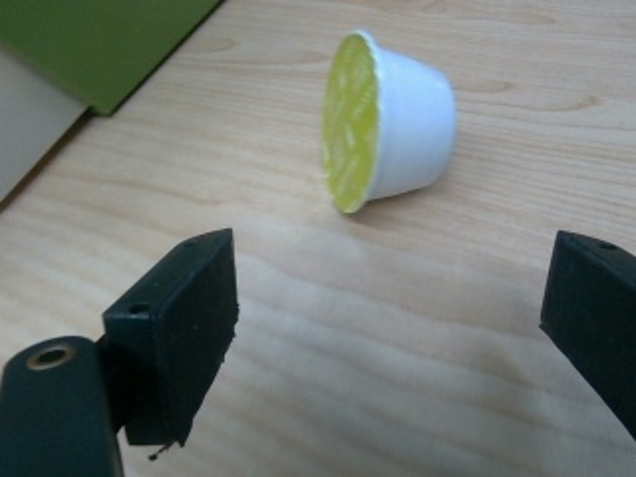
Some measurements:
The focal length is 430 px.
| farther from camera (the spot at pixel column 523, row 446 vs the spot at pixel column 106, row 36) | the spot at pixel column 106, row 36 |
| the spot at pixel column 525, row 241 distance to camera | 0.130 metres |
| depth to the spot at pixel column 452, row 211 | 0.141 metres |
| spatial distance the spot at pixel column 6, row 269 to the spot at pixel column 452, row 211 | 0.149 metres |
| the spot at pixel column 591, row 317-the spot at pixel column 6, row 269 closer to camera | the spot at pixel column 591, row 317 |
